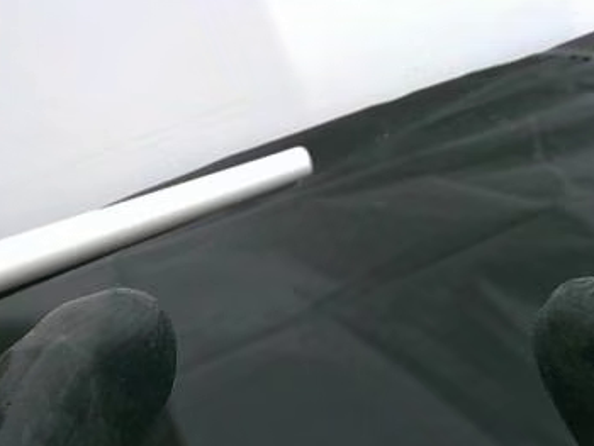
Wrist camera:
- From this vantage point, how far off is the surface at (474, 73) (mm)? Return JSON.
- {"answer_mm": 682}
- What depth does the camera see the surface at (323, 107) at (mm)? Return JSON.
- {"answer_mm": 666}
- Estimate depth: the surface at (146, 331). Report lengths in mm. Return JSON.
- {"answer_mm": 90}
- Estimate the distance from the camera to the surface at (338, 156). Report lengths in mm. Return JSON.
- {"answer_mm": 609}
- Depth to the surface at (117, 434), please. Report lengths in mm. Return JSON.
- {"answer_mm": 77}
